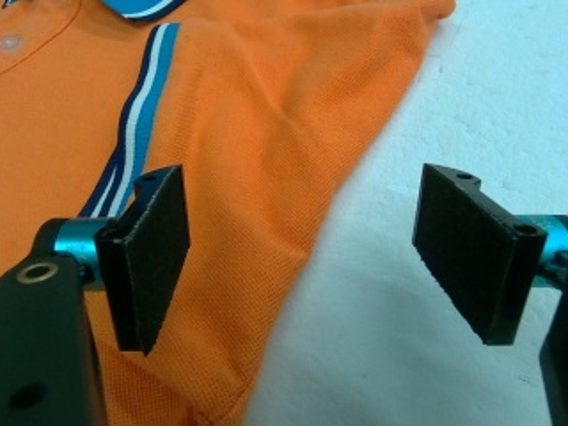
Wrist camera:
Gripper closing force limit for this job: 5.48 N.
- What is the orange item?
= A polo-style shirt
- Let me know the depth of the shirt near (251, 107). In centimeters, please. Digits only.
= 15.0
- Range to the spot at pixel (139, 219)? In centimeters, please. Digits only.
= 6.7
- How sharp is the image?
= The image is slightly soft and grainy, though the main shapes are clear.
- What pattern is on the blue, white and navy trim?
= Lengthwise stripes
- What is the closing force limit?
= The closing force limit is 5.48 N.
